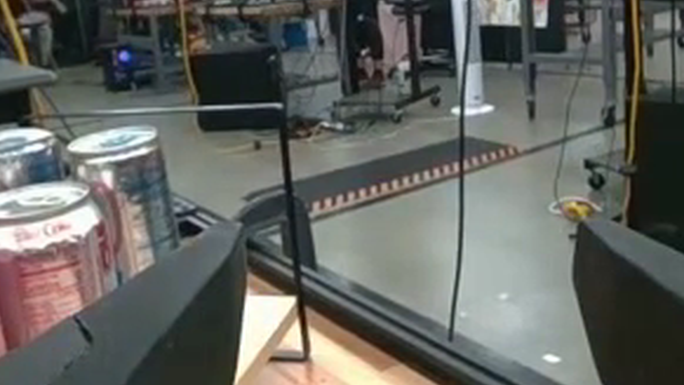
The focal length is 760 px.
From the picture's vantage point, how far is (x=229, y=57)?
494.4cm

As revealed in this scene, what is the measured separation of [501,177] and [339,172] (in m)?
0.832

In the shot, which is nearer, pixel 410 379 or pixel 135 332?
pixel 135 332

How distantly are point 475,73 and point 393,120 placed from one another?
0.697 m

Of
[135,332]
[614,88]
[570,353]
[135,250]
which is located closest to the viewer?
[135,332]

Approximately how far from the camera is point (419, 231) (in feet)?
10.183

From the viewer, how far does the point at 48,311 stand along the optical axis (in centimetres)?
36.1

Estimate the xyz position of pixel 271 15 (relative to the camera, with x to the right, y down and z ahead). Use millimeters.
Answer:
(-484, -1226, 5158)

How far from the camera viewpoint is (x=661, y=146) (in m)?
2.312

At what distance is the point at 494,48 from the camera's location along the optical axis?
18.131 ft

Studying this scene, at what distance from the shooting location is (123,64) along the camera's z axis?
18.602 feet

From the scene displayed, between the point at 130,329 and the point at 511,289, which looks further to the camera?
the point at 511,289

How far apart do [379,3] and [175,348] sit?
5.123 m

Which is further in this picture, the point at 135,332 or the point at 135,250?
the point at 135,250

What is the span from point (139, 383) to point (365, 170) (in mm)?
3896

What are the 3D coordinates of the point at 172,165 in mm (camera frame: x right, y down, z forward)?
(-960, -161, 4342)

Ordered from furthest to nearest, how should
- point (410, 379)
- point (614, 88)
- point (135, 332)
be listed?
1. point (614, 88)
2. point (410, 379)
3. point (135, 332)

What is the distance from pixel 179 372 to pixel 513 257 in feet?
9.155

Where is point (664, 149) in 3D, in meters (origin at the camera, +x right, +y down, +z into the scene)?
(0.984, -0.135, 2.308)

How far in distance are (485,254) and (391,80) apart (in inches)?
105.86

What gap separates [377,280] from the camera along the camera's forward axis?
2.695m

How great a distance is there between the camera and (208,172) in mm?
4108

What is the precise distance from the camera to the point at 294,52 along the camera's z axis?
17.902 ft
